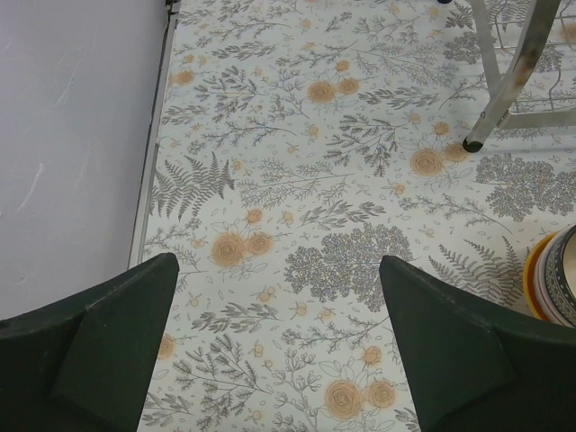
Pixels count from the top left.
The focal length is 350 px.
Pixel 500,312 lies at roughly 8.5 centimeters from the camera.
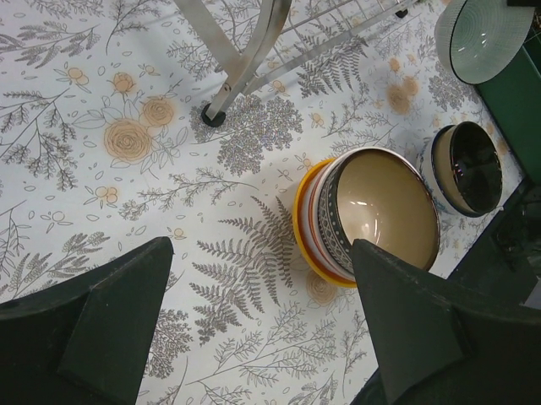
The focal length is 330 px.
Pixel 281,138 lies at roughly 36.4 centimeters from the camera.
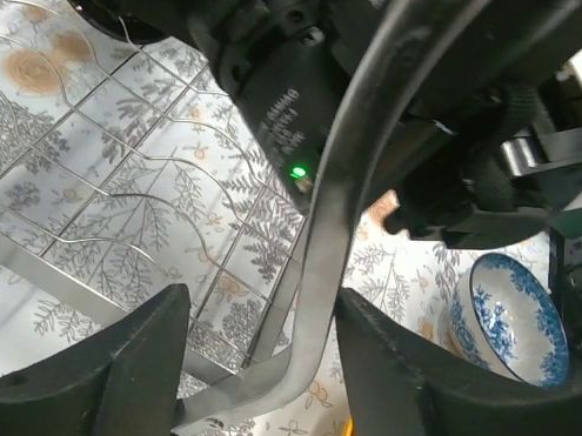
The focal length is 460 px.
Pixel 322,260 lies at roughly 11.1 centimeters from the camera.
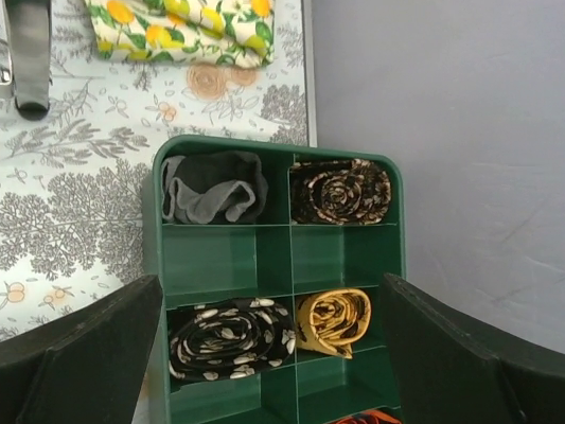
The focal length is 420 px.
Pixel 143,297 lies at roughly 12.6 centimeters from the camera.
